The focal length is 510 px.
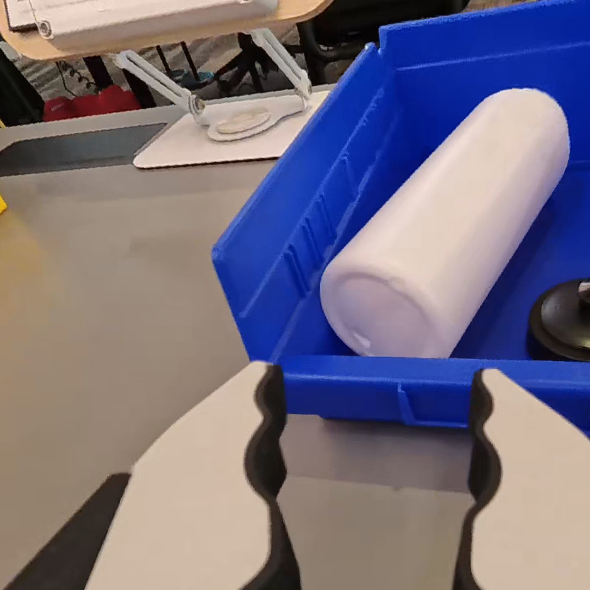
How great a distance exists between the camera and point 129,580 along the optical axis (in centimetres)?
6.8

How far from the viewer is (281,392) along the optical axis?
119 millimetres

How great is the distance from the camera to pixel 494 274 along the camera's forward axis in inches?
10.03

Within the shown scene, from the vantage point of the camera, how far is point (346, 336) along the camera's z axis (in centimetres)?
25.7

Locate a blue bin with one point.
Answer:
[550,394]

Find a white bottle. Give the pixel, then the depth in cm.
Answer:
[443, 227], 24.5 cm
